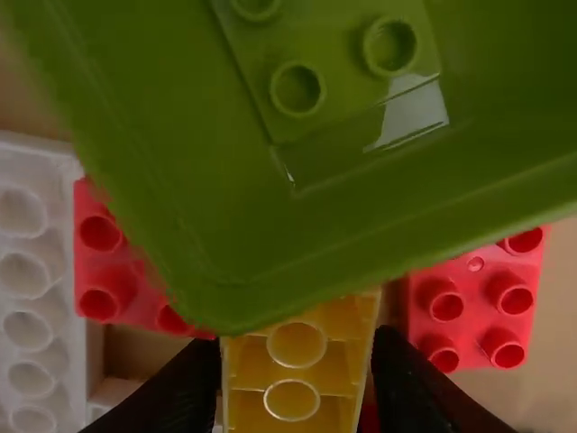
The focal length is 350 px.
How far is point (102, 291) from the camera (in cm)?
8.0
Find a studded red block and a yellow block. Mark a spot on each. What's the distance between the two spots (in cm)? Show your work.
Studded red block: pixel (473, 311), depth ≈ 8.6 cm
Yellow block: pixel (295, 373), depth ≈ 7.4 cm
Difference in the image plane ≈ 4.5 cm
Depth difference = 8.6 - 7.4 = 1.2 cm
Distance = √(difference in the image plane² + depth difference²) = √(4.5² + 1.2²) = 4.7 cm
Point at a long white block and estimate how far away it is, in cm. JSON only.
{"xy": [32, 316], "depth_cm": 9.2}
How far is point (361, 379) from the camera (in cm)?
7.3
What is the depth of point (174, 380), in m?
0.07
